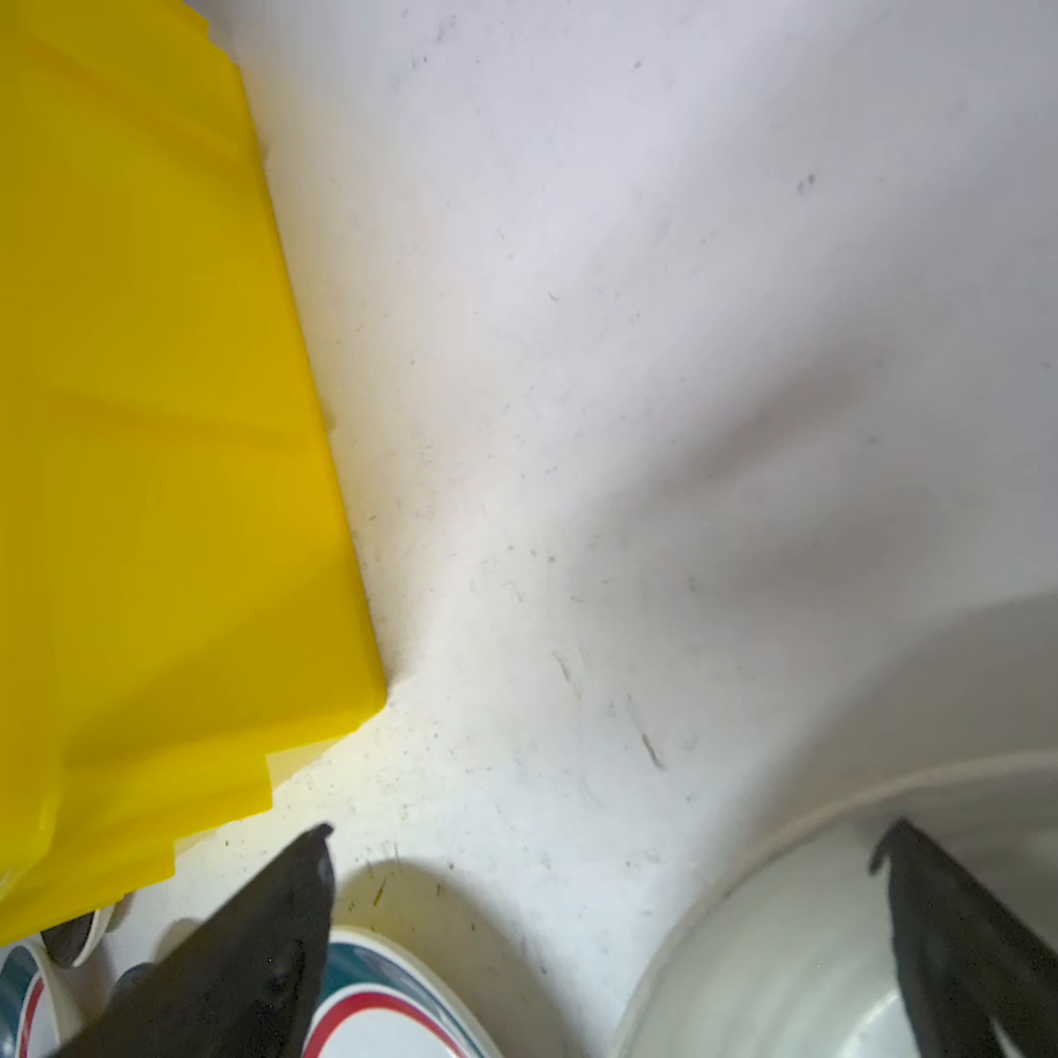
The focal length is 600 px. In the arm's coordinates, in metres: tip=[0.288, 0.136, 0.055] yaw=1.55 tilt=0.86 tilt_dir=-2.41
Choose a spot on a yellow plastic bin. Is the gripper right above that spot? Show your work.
Yellow plastic bin: pixel (117, 607)
Where the gripper would land: (729, 791)
Gap right in the picture ≈ -0.118 m
Gap up in the picture ≈ 0.038 m
Picture right, in the arm's axes = (cos(yaw), sin(yaw)) = (cos(1.55), sin(1.55)) = (0.021, 1.000)
Picture up, in the arm's axes = (-sin(yaw), cos(yaw)) = (-1.000, 0.021)
Move = gap right · picture right + gap up · picture up = -0.118 · (0.021, 1.000) + 0.038 · (-1.000, 0.021) = (-0.040, -0.117) m
New position = tip + move = (0.288, 0.136) + (-0.040, -0.117) = (0.248, 0.019) m
Distance to move = √((-0.040)² + (-0.117)²) = 0.124 m
Lined up (within 0.02 m)? 0.124 ≥ 0.02, so no
